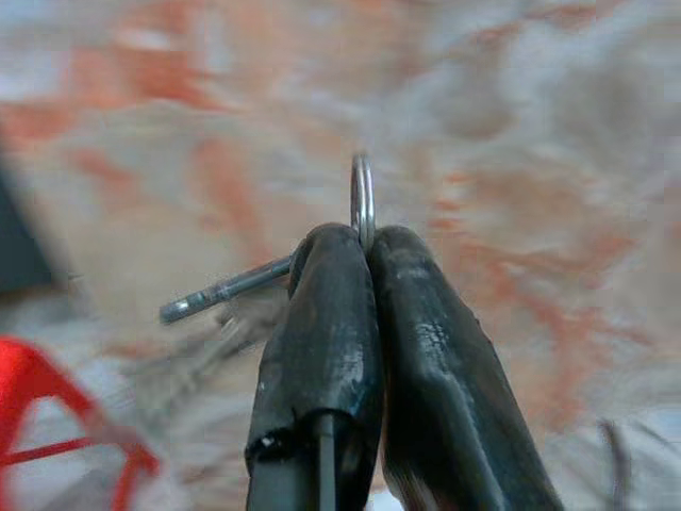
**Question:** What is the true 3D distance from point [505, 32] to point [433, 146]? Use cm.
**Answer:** About 8.6 cm.

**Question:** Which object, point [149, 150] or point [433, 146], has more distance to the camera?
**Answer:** That's point [433, 146].

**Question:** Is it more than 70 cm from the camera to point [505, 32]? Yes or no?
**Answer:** no

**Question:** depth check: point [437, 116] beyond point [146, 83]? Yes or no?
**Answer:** yes

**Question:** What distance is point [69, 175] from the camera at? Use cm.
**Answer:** The depth is 26.4 cm.

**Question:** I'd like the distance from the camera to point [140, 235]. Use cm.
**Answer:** Somewhere near 29.8 cm.

